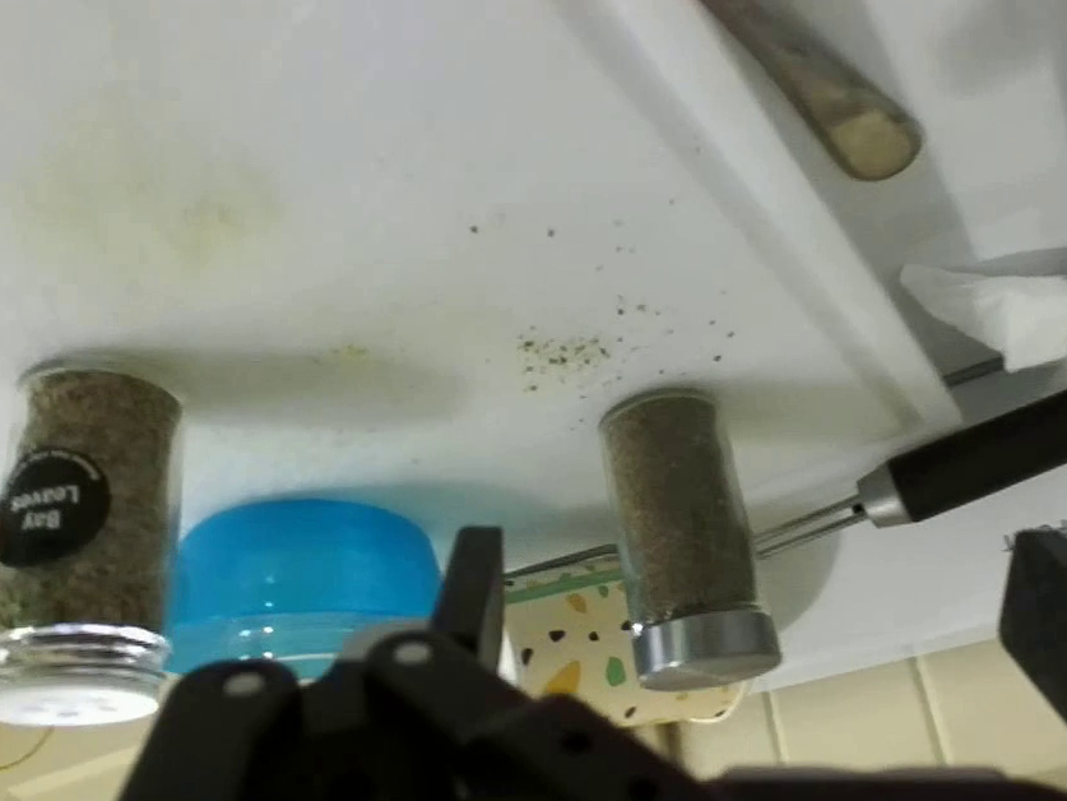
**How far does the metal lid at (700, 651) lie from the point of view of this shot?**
0.269 metres

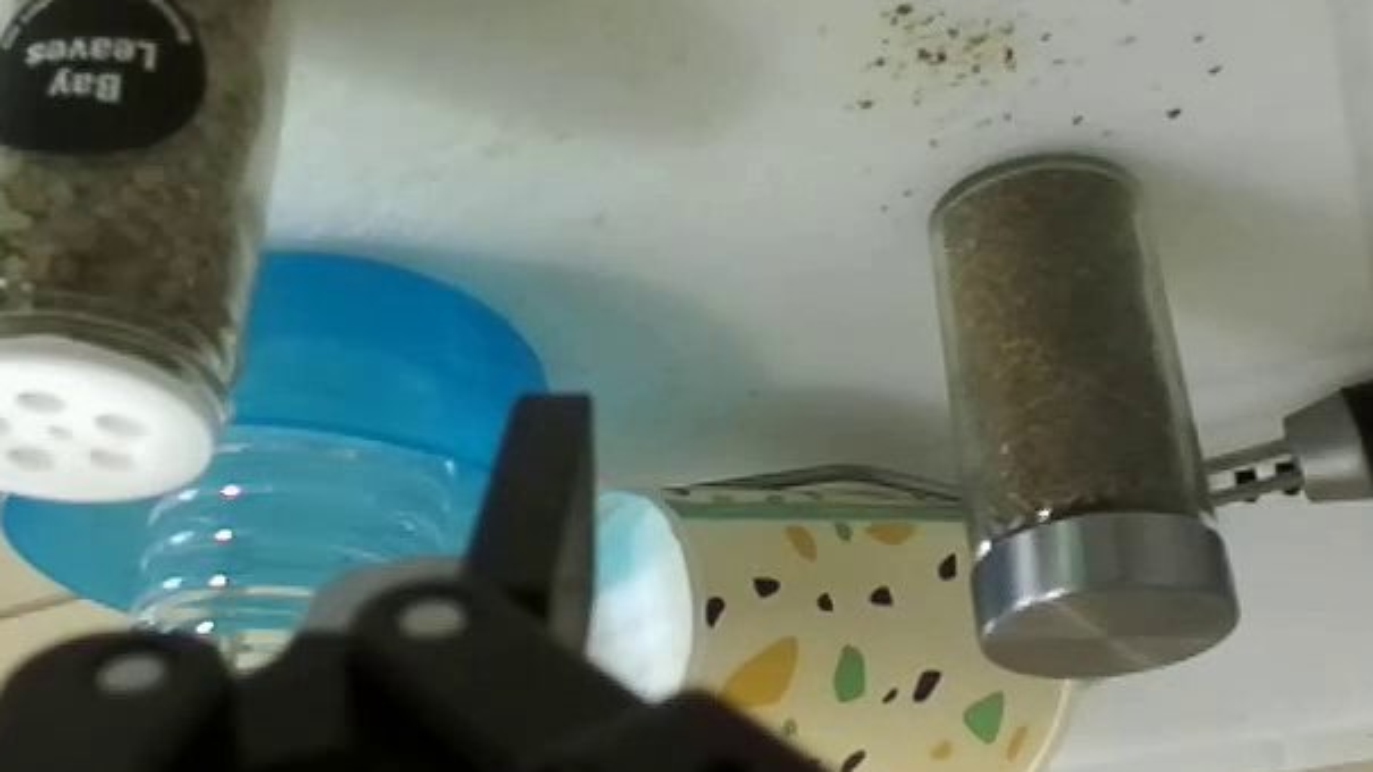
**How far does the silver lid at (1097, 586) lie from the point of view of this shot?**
0.274 metres

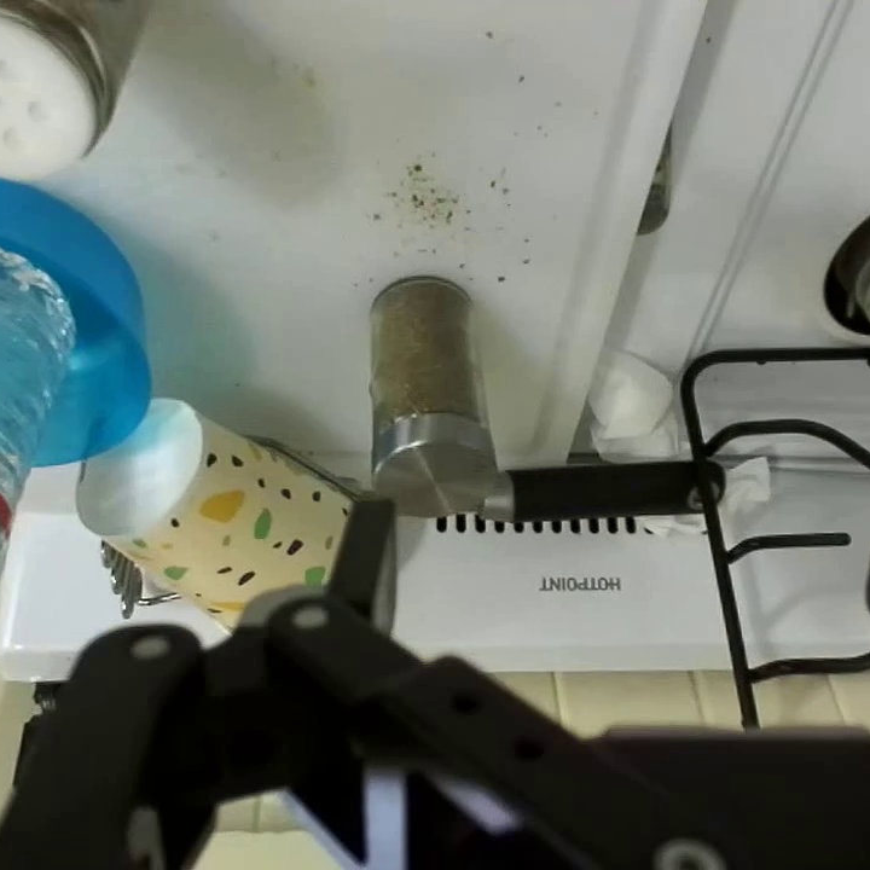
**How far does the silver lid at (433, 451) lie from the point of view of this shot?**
0.307 metres

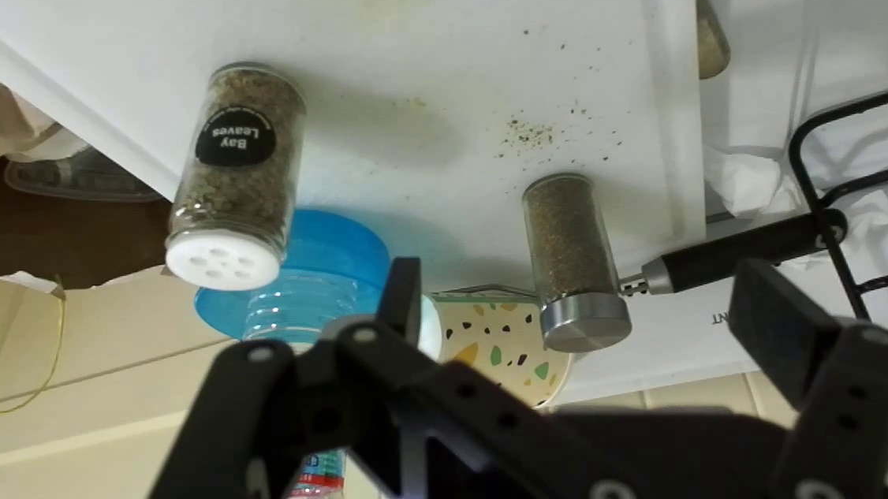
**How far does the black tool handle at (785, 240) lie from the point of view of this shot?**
0.380 metres

